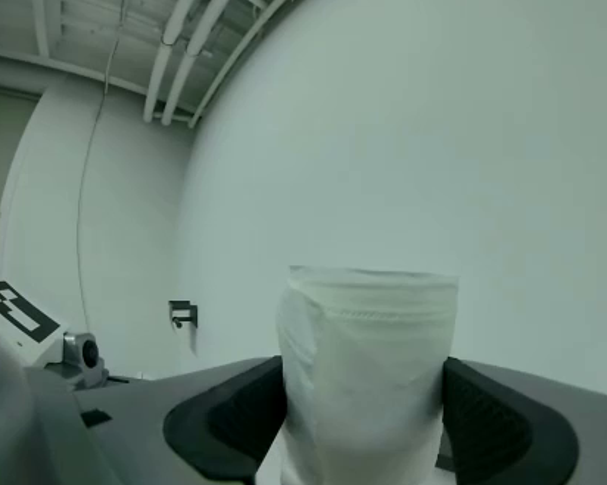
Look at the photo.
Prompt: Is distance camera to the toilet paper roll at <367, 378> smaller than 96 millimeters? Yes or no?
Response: yes

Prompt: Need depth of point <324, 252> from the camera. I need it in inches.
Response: 13 inches

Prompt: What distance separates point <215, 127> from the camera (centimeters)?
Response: 130 centimeters

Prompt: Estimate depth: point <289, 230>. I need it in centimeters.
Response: 43 centimeters

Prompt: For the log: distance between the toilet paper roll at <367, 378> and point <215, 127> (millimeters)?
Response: 1550 millimeters

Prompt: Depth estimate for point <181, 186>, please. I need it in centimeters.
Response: 204 centimeters

